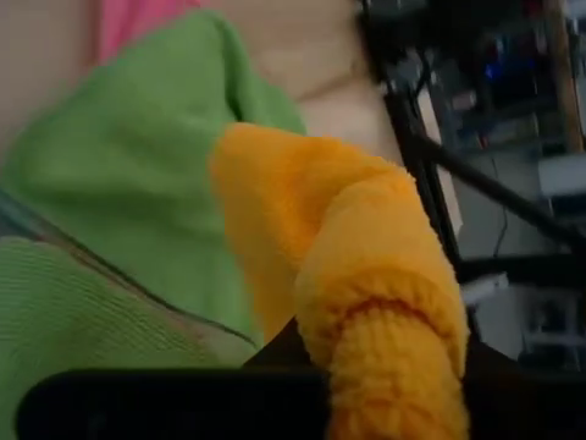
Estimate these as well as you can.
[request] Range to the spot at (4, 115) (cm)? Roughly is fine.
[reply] Roughly 21 cm.
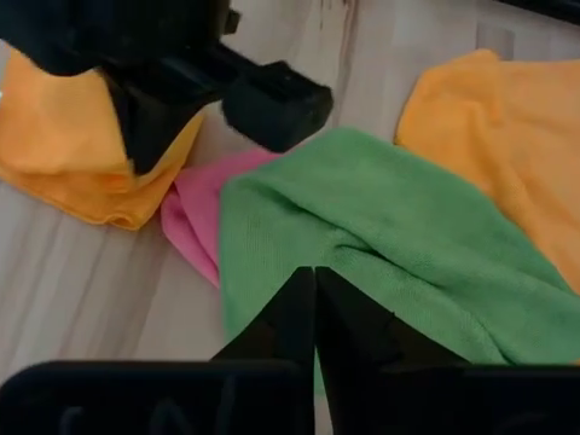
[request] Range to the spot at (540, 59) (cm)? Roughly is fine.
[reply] Roughly 44 cm.
